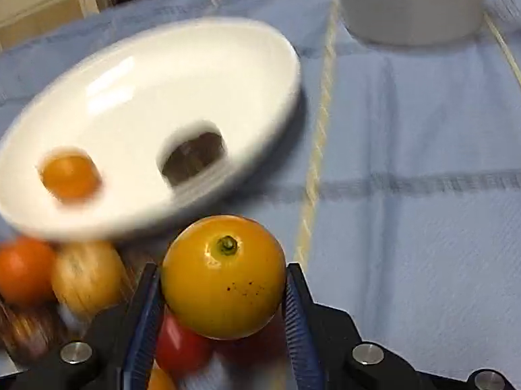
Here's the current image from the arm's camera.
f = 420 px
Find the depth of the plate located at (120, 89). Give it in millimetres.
386 millimetres
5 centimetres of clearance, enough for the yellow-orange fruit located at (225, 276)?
yes
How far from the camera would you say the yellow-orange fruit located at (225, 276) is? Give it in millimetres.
103 millimetres
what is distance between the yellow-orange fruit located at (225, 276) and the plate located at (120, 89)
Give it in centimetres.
31.8 centimetres
